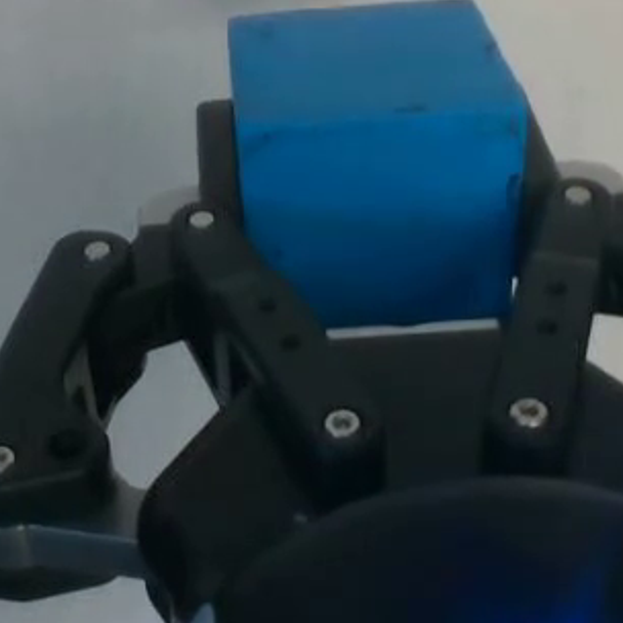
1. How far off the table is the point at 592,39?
~0.0 inches
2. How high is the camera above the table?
~15.6 inches
